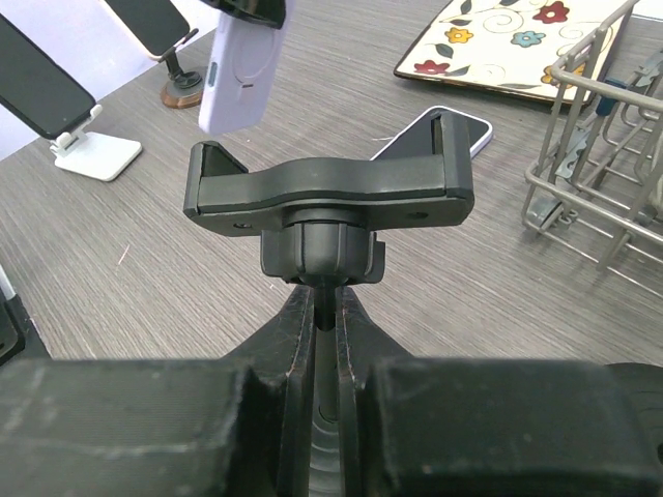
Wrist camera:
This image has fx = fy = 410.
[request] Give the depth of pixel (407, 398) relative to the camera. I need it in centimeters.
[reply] I'd estimate 3.4 cm.
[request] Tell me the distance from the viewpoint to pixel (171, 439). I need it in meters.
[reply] I'd estimate 0.030 m.
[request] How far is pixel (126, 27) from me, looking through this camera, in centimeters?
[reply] About 46.9 cm.
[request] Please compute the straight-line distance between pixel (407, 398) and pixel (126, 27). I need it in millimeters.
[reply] approx 569 mm
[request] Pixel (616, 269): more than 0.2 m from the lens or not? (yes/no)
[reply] yes
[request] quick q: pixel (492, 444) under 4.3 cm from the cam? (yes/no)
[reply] yes
